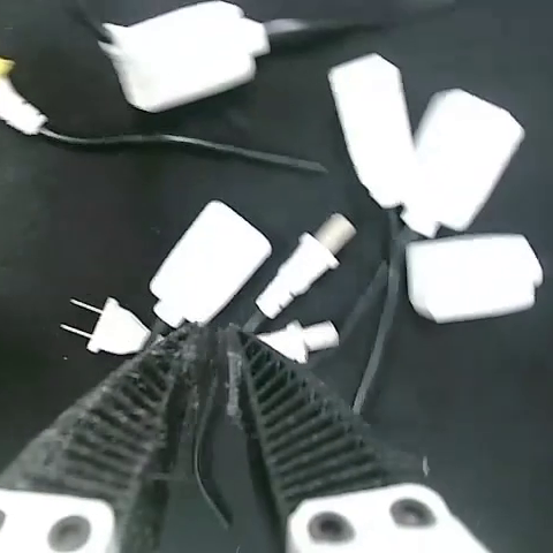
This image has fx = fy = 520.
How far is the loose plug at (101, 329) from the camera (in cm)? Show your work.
True size ≈ 2.3 cm
Edge pixels: (87, 348), (120, 306)
Size in pixels = √((120 - 87)² + (348 - 306)²) = 53 px
Depth = focal length · true size / size in pixels = 520 · 2.3 / 53 = 22.6 cm
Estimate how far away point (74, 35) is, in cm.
22.2
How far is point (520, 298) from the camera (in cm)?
22.7
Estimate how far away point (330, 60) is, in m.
0.23
